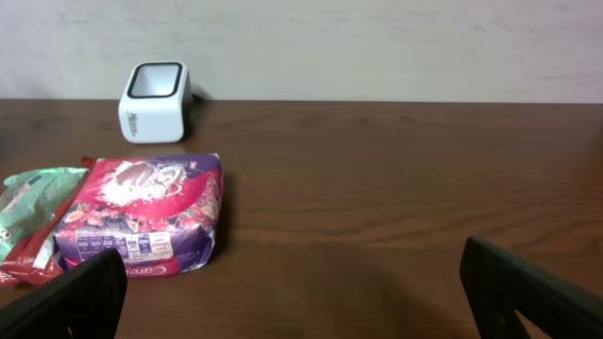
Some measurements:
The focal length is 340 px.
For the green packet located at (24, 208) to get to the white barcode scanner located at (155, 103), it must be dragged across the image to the right.
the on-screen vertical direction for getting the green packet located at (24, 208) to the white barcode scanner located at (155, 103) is up
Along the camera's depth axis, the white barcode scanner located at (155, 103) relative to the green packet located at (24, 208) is farther.
